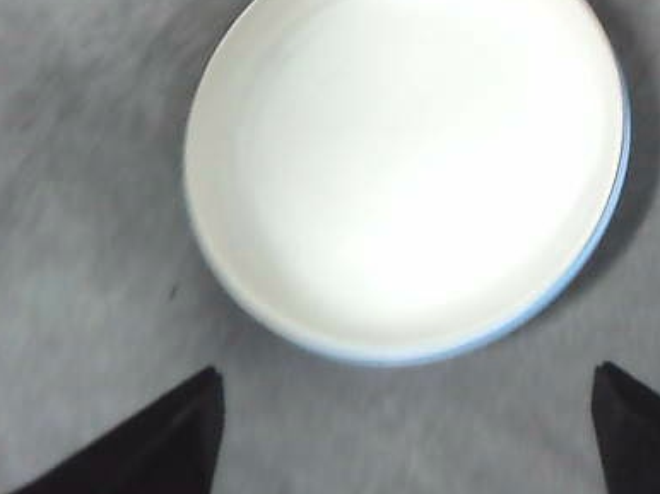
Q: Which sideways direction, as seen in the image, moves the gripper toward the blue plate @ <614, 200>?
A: Right.
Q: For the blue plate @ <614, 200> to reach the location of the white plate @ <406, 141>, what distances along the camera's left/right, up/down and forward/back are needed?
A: Left by 8.2 centimetres / up by 2.9 centimetres / forward by 6.2 centimetres.
